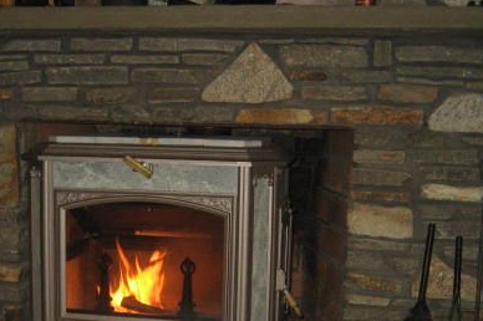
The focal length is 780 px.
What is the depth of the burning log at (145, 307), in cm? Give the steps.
Endpoints: (123, 298), (164, 314)
Actual size ≈ 16.2 cm
Size in the image = sqrt((164 - 123)^2 + (314 - 298)^2) = 44 px
Distance from the camera = focal length * actual size / size in the image = 780 * 16.2 / 44 = 287.2 cm
